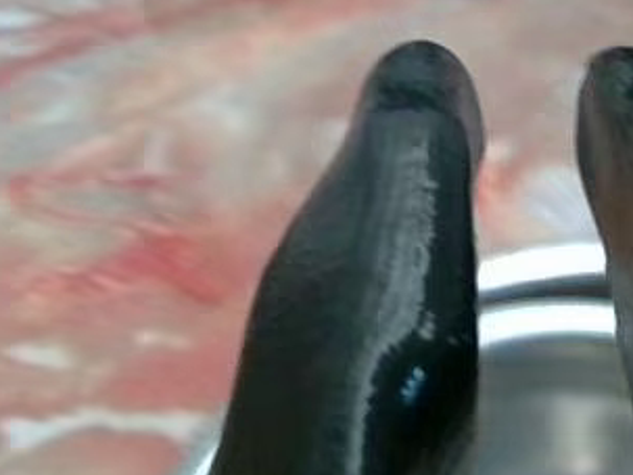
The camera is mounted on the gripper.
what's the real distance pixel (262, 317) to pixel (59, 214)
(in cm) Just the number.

27.0

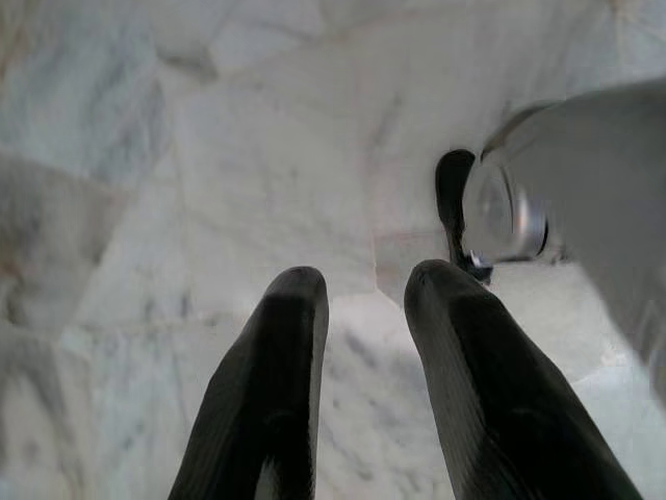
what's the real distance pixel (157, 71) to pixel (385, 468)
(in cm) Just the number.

78.4

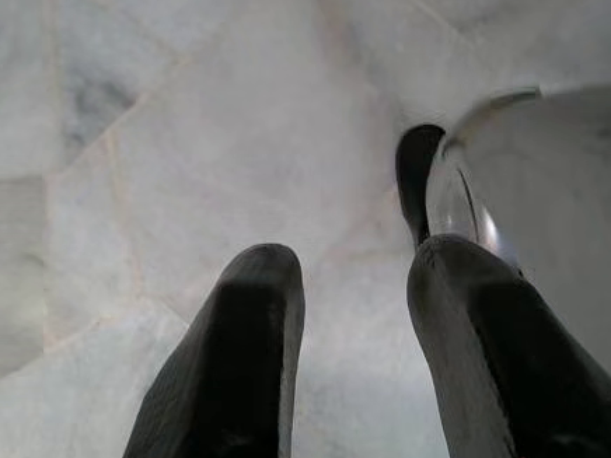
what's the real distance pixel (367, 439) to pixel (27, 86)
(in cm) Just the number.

60.1

